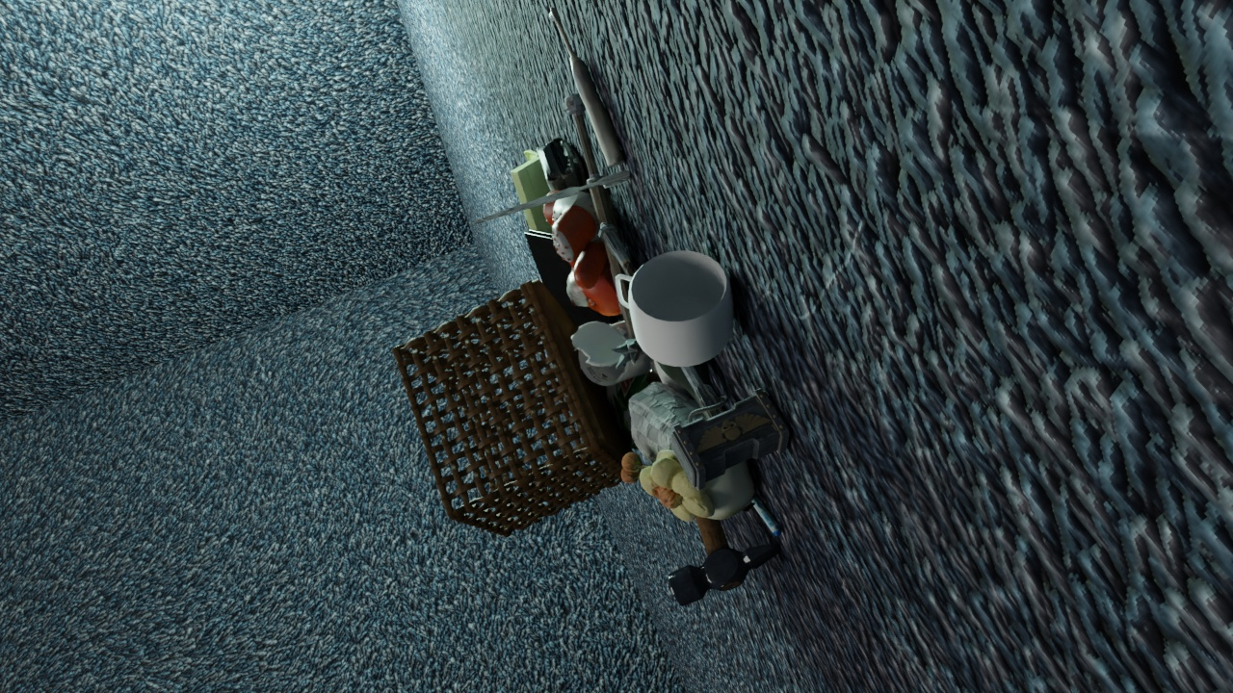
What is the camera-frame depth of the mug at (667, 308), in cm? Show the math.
Edge pixels: (618, 300), (732, 300)
Actual span parallel to the image plane ≈ 10.6 cm
Span in the image = 732 − 618 = 114 px
Focal length ≈ 880 px
Distance = focal length × actual span ÷ span in the image = 880 × 10.6 ÷ 114 = 81.8 cm
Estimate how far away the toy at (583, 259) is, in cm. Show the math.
Edge pixels: (568, 196), (604, 315)
Actual span parallel to the image plane ≈ 15.9 cm
Span in the image = √((604 − 568)² + (315 − 196)²) = 124 px
Distance = focal length × actual span ÷ span in the image = 880 × 15.9 ÷ 124 = 112.8 cm
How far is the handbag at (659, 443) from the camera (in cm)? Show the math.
Edge pixels: (630, 398), (730, 516)
Actual span parallel to the image plane ≈ 17.7 cm
Span in the image = √((730 − 630)² + (516 − 398)²) = 155 px
Distance = focal length × actual span ÷ span in the image = 880 × 17.7 ÷ 155 = 100.5 cm
